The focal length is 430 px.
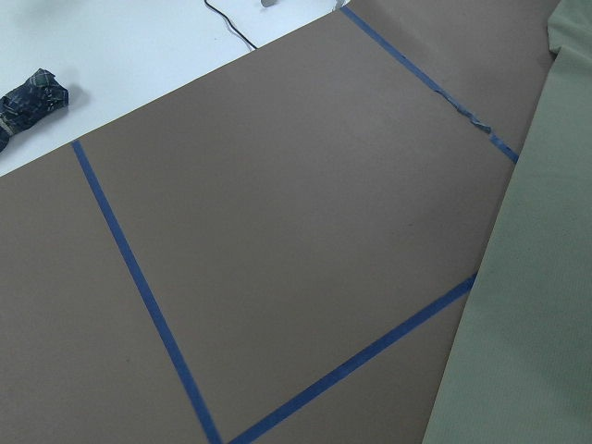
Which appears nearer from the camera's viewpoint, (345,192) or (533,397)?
(533,397)

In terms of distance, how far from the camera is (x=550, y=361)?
0.37 metres

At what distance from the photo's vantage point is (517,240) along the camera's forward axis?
0.42 m

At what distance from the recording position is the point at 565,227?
425 mm

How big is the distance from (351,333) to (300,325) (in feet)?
0.16

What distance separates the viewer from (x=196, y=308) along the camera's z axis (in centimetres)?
41.4

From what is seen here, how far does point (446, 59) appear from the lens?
543mm

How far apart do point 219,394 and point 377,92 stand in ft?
1.26

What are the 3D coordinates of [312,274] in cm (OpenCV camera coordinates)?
(1.5, 4.9, 42.3)

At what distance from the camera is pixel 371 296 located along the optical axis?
1.339ft

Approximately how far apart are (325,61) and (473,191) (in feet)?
0.83

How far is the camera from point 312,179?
1.555 ft

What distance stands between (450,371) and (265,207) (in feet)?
0.78

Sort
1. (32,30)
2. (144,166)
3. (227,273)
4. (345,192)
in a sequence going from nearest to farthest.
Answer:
(227,273), (345,192), (144,166), (32,30)

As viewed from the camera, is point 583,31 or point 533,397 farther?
point 583,31

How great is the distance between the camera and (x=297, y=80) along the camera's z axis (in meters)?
0.55

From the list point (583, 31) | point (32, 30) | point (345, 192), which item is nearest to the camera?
point (345, 192)

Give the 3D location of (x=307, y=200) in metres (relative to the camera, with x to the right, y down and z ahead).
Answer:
(0.012, -0.026, 0.462)

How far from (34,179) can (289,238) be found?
0.31 meters

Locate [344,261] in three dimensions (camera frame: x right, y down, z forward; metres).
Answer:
(0.048, 0.037, 0.427)

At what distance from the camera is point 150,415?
37.1 cm

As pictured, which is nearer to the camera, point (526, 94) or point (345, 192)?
point (345, 192)

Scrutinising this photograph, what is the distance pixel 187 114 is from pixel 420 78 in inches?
11.48
